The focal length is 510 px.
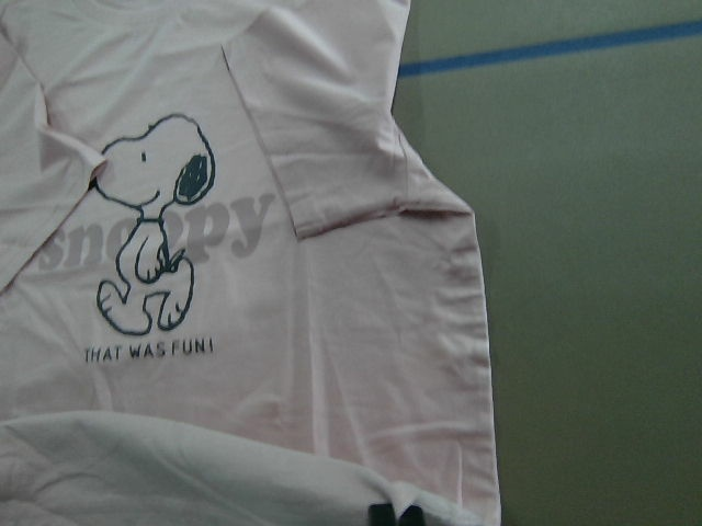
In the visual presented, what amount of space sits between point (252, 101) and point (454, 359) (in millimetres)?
241

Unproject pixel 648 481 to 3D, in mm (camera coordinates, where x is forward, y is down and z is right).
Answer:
(274, 120, 161)

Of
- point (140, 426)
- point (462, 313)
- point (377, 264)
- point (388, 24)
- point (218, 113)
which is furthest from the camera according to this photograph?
point (218, 113)

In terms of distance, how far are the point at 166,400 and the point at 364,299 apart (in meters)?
0.160

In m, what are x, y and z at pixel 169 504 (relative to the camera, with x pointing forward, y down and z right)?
(0.246, 0.118, -0.089)

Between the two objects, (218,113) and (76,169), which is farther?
(76,169)

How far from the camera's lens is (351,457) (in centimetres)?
31.9

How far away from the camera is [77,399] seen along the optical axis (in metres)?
0.379

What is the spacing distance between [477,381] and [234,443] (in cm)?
14.9

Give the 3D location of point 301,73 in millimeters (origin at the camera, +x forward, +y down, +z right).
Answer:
(378, -140, -38)

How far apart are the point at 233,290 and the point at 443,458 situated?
0.591ft

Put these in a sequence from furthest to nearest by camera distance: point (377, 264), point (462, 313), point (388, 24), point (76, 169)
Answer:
point (76, 169), point (388, 24), point (377, 264), point (462, 313)

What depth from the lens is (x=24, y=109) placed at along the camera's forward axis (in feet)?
1.477

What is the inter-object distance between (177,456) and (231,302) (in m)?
0.136

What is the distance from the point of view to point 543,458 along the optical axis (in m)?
0.290

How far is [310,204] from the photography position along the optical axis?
357mm

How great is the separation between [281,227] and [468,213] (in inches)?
5.13

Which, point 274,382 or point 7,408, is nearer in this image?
point 274,382

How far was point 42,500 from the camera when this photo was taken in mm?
276

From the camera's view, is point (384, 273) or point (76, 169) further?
point (76, 169)

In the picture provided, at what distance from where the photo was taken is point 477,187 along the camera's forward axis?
1.082 feet

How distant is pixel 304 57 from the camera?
38.1 centimetres

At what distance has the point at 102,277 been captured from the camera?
0.394 meters
